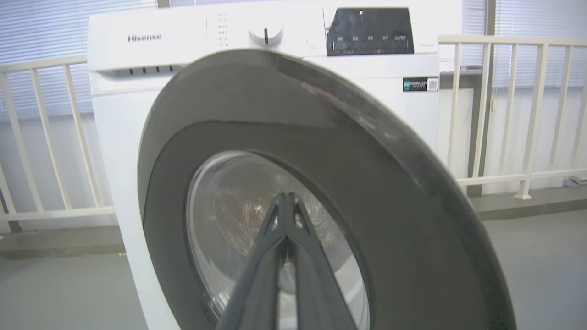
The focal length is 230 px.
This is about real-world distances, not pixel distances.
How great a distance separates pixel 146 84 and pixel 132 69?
0.032 metres

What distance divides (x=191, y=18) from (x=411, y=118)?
0.410m

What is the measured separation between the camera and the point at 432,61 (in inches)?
15.48

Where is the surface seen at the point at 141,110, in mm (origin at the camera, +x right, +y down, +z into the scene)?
(-250, -82, 368)

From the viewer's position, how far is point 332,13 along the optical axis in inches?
15.05

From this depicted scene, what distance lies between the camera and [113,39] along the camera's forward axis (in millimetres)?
358

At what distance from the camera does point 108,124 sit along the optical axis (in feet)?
1.202

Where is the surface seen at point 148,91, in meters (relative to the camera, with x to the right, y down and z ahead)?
(-0.236, -0.112, 0.367)

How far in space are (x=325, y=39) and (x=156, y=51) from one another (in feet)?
0.924

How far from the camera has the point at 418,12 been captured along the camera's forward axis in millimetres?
392

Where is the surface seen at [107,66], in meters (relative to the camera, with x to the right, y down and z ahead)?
(-0.302, -0.154, 0.358)

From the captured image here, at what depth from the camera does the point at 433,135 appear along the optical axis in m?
0.389

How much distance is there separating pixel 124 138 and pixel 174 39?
7.24 inches

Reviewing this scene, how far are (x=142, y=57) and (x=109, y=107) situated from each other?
0.099m

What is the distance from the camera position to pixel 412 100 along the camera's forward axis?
1.290ft

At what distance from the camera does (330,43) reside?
0.383 m

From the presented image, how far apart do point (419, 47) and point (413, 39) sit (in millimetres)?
18

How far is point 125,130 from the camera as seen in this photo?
1.208 ft
